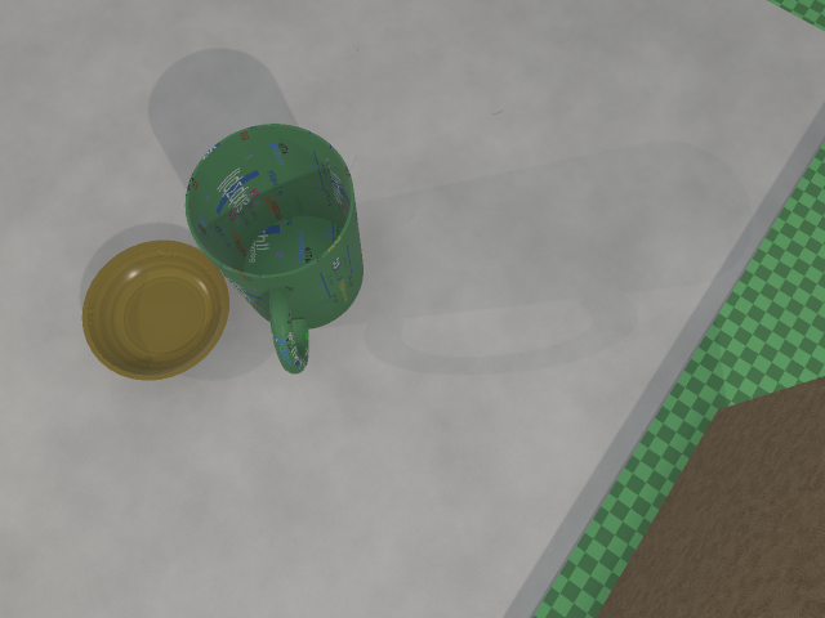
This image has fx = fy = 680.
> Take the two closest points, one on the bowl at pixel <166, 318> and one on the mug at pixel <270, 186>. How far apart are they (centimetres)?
0.6
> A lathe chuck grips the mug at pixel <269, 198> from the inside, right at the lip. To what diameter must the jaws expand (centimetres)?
7.7
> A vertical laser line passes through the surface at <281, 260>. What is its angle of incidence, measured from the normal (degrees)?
0
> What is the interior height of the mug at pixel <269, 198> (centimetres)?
10.2
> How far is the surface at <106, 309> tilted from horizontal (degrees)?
43
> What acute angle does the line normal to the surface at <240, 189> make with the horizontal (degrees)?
1
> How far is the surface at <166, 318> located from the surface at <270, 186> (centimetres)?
10.3
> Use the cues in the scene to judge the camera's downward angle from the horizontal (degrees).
74
